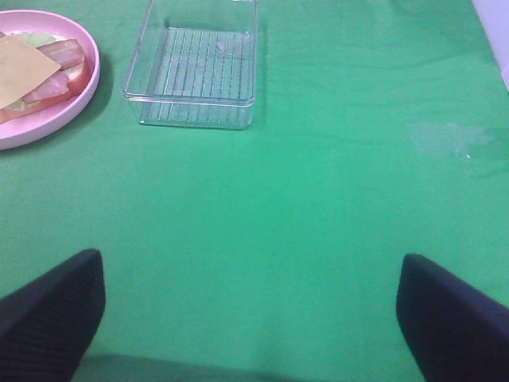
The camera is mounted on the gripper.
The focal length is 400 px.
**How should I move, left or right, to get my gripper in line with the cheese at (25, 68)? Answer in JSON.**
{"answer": "left"}

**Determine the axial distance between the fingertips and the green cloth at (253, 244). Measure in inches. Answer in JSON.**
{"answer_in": 8}

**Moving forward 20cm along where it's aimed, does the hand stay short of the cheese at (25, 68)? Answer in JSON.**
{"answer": true}

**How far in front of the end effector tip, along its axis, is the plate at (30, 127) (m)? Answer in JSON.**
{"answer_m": 0.28}

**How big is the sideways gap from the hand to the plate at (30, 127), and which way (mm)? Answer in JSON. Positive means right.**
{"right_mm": -208}

